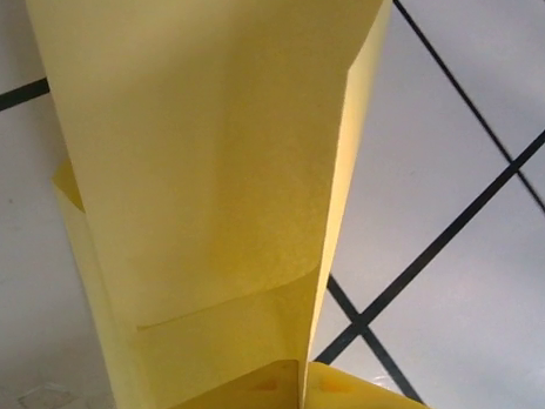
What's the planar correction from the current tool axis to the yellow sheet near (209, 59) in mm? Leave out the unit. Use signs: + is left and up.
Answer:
24, 54
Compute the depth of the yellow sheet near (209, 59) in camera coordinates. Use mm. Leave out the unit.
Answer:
135
